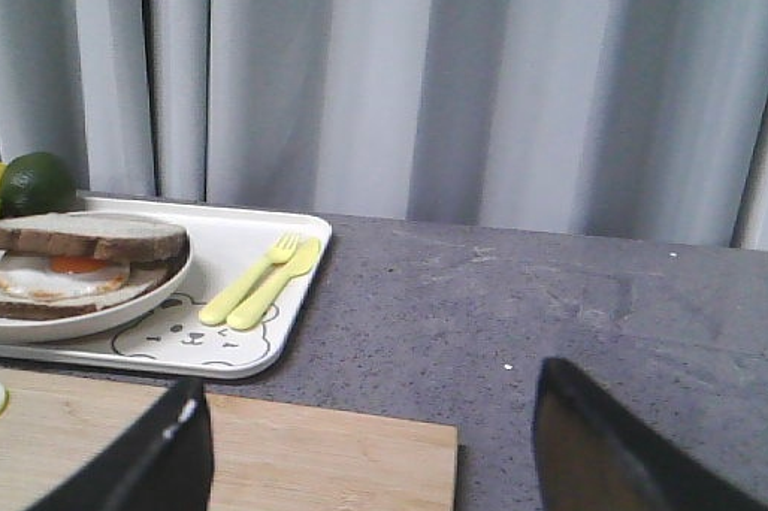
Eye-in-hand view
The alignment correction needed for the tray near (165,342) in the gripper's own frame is 150 millimetres left and 199 millimetres down.
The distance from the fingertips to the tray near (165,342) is 447 millimetres.
